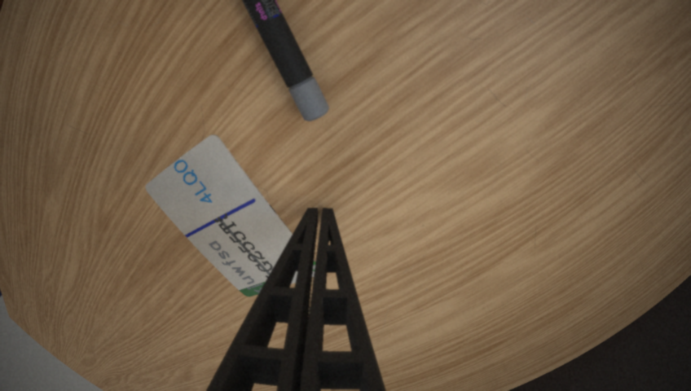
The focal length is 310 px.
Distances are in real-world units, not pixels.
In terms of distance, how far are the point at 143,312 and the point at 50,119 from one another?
0.521 feet

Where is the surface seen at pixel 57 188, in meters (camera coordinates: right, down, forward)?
(-0.181, -0.004, 0.133)

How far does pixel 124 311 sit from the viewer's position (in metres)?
0.198

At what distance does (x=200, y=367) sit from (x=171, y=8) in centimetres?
28.8

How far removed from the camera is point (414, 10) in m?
0.088

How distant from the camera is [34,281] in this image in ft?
0.667

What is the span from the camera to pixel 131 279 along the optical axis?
0.563 feet

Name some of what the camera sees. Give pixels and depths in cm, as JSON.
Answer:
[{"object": "card", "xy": [222, 213], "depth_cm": 13.5}]

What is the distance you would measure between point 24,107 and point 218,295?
17.2 cm

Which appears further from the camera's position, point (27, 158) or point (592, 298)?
point (592, 298)

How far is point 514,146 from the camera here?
11.2 centimetres

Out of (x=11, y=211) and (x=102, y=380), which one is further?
(x=102, y=380)

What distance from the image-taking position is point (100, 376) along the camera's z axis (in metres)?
0.350

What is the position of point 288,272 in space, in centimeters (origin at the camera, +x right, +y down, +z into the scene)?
(-1.9, 2.6, 10.2)

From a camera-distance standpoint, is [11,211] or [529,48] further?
[11,211]

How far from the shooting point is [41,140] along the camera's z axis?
0.377ft

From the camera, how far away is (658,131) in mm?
99

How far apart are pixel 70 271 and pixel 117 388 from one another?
15.18 inches
